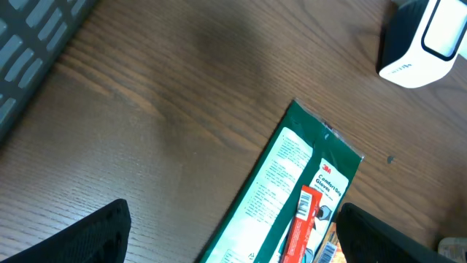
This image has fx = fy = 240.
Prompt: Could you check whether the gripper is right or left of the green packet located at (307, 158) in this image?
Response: Left

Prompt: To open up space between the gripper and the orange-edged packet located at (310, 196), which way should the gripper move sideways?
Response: Left

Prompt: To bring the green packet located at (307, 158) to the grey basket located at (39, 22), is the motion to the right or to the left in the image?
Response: Left

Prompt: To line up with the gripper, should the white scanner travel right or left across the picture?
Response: Left

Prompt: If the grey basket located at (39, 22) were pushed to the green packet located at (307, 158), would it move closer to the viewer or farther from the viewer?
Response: Farther

